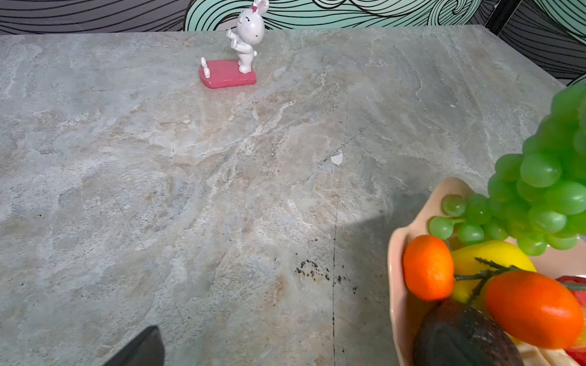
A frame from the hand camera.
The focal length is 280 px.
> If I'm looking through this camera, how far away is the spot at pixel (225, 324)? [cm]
21.9
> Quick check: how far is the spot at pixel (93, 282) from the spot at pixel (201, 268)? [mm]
82
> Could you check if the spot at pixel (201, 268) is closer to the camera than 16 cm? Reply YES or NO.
NO.
